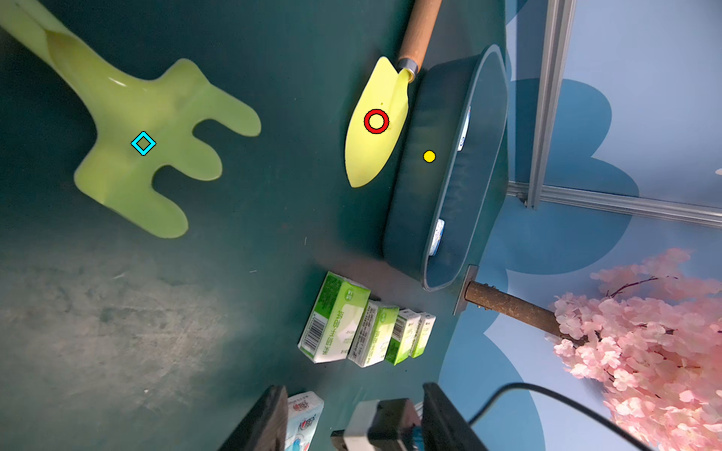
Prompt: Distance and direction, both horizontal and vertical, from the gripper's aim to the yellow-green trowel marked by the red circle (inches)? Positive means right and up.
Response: [0.7, 3.0]

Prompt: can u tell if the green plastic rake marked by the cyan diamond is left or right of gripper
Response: left

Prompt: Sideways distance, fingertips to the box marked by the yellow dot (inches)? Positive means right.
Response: 2.9

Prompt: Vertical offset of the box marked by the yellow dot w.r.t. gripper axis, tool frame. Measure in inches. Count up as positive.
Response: 1.7

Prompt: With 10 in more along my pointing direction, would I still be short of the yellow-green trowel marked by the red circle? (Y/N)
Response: N

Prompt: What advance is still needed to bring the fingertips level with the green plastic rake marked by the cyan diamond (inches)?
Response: 2.3

